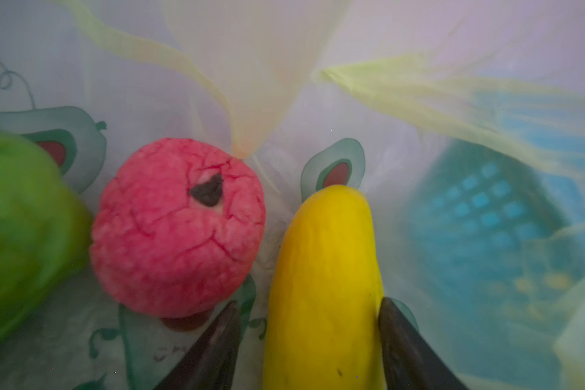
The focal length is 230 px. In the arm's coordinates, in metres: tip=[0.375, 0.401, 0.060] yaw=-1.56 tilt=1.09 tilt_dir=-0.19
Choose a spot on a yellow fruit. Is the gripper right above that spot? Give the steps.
Yellow fruit: pixel (322, 341)
Spot straight below the gripper: (304, 311)
Gap right in the picture ≈ 0.000 m
Gap up in the picture ≈ -0.010 m
Picture right, in the arm's axes = (cos(yaw), sin(yaw)) = (cos(-1.56), sin(-1.56)) = (0.011, -1.000)
Picture up, in the arm's axes = (-sin(yaw), cos(yaw)) = (1.000, 0.011)
Move = gap right * picture right + gap up * picture up = 0.000 * (0.011, -1.000) + (-0.010) * (1.000, 0.011) = (-0.010, 0.000) m
New position = tip + move = (0.375, 0.401) + (-0.010, 0.000) = (0.365, 0.401) m
Length of the move = sqrt((-0.010)^2 + 0.000^2) = 0.010 m
Lined up (within 0.02 m)? 0.010 < 0.02, so yes
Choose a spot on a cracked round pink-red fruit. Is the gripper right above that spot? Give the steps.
Cracked round pink-red fruit: pixel (178, 230)
Spot straight below the gripper: (304, 311)
Gap right in the picture ≈ -0.052 m
Gap up in the picture ≈ 0.020 m
Picture right, in the arm's axes = (cos(yaw), sin(yaw)) = (cos(-1.56), sin(-1.56)) = (0.011, -1.000)
Picture up, in the arm's axes = (-sin(yaw), cos(yaw)) = (1.000, 0.011)
Move = gap right * picture right + gap up * picture up = -0.052 * (0.011, -1.000) + 0.020 * (1.000, 0.011) = (0.019, 0.052) m
New position = tip + move = (0.375, 0.401) + (0.019, 0.052) = (0.394, 0.453) m
Length of the move = sqrt(0.019^2 + 0.052^2) = 0.055 m
Lined up (within 0.02 m)? 0.055 >= 0.02, so no
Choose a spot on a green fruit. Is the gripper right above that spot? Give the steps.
Green fruit: pixel (36, 218)
Spot straight below the gripper: (304, 311)
Gap right in the picture ≈ -0.097 m
Gap up in the picture ≈ 0.023 m
Picture right, in the arm's axes = (cos(yaw), sin(yaw)) = (cos(-1.56), sin(-1.56)) = (0.011, -1.000)
Picture up, in the arm's axes = (-sin(yaw), cos(yaw)) = (1.000, 0.011)
Move = gap right * picture right + gap up * picture up = -0.097 * (0.011, -1.000) + 0.023 * (1.000, 0.011) = (0.022, 0.097) m
New position = tip + move = (0.375, 0.401) + (0.022, 0.097) = (0.397, 0.498) m
Length of the move = sqrt(0.022^2 + 0.097^2) = 0.099 m
Lined up (within 0.02 m)? 0.099 >= 0.02, so no
